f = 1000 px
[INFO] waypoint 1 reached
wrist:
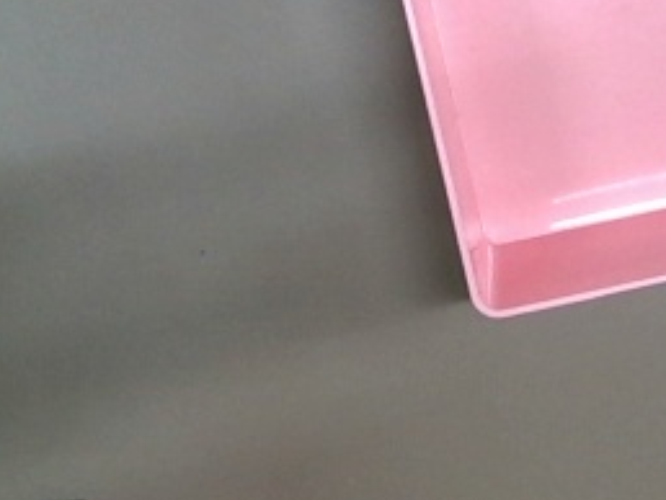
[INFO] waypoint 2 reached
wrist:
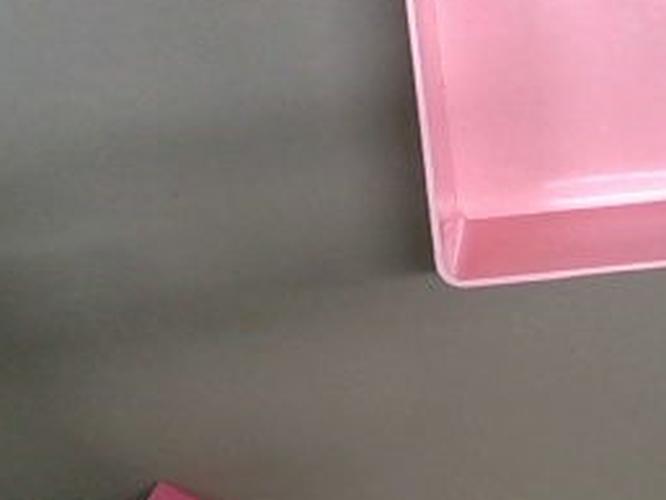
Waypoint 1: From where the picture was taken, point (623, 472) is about 26.1 inches away.
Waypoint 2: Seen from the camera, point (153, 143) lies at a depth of 25.3 inches.
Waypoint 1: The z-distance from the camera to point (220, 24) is 24.0 inches.
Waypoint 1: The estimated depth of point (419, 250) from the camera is 25.0 inches.
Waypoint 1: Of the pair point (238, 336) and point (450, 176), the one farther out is point (238, 336).
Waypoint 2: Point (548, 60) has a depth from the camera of 23.2 inches.
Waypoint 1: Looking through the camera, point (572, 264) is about 22.5 inches away.
